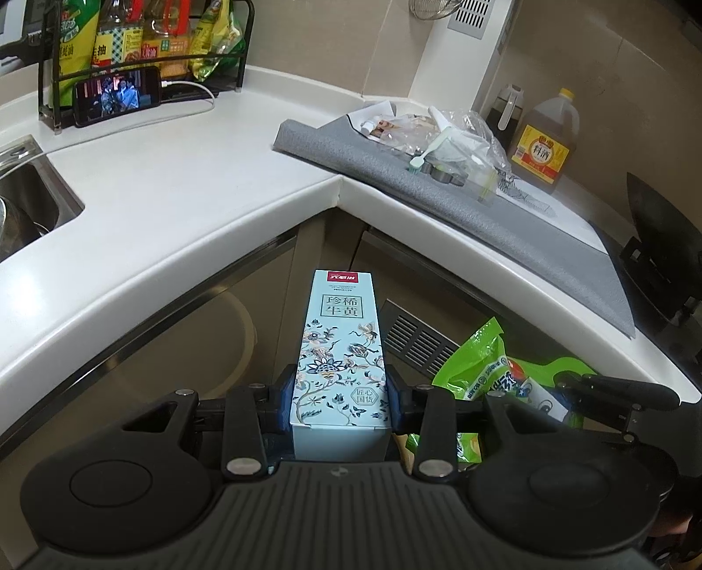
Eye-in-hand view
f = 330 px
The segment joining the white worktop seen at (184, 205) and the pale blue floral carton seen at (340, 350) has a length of 189mm.
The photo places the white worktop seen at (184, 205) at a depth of 241mm.
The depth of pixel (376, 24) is 410mm.
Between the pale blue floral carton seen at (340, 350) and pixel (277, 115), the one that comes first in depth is the pale blue floral carton seen at (340, 350).
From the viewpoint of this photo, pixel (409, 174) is 328mm away.
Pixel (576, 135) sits 534mm from the camera.
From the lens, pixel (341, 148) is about 333mm away.
